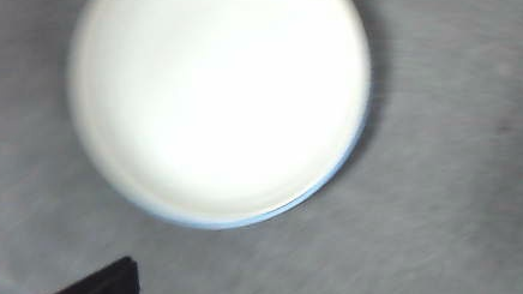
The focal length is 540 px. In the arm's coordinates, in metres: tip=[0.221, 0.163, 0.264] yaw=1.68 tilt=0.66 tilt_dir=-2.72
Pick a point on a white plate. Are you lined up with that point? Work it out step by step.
White plate: pixel (218, 72)
Spot straight below the gripper: (419, 280)
Offset right in the image ≈ -0.138 m
Offset up in the image ≈ 0.145 m
Image right, in the arm's axes = (cos(yaw), sin(yaw)) = (cos(1.68), sin(1.68)) = (-0.109, 0.994)
Image up, in the arm's axes = (-sin(yaw), cos(yaw)) = (-0.994, -0.109)
Move = offset right · image right + offset up · image up = -0.138 · (-0.109, 0.994) + 0.145 · (-0.994, -0.109) = (-0.129, -0.153) m
New position = tip + move = (0.221, 0.163) + (-0.129, -0.153) = (0.092, 0.010) m
Length of the move = √((-0.129)² + (-0.153)²) = 0.200 m
Lined up (within 0.02 m)? 0.200 ≥ 0.02, so no
